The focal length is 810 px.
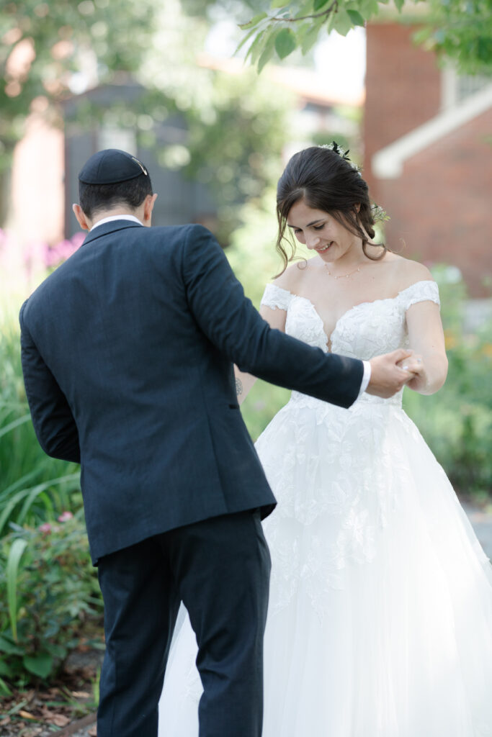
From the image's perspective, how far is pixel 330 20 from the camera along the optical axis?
3227 millimetres

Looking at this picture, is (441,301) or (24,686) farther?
(441,301)

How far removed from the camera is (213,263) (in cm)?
211

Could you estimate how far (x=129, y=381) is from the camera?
6.98 feet

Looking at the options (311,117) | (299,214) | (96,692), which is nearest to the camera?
(299,214)

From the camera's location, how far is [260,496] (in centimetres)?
219

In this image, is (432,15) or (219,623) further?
(432,15)

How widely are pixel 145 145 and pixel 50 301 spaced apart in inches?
705

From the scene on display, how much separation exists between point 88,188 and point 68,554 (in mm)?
2007

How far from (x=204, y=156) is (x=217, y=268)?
2133 cm

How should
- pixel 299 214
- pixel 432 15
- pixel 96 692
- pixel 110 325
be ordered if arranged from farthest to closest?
1. pixel 432 15
2. pixel 96 692
3. pixel 299 214
4. pixel 110 325

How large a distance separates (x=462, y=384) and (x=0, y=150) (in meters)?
13.0

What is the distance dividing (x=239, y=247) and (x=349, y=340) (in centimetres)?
609

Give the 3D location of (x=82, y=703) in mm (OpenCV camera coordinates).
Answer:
(-713, 1462, 3518)

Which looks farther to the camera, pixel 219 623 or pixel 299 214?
pixel 299 214

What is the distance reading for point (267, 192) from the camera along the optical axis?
42.3 ft

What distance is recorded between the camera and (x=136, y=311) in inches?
83.0

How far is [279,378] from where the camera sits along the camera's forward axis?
2.18 metres

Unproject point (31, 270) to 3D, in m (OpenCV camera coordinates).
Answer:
(-1.44, -0.65, 5.41)

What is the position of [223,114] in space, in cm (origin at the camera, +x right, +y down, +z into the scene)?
(-60, -681, 2164)

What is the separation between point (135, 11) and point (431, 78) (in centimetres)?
589

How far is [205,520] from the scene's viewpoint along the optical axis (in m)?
2.13

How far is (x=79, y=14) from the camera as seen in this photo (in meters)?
14.6
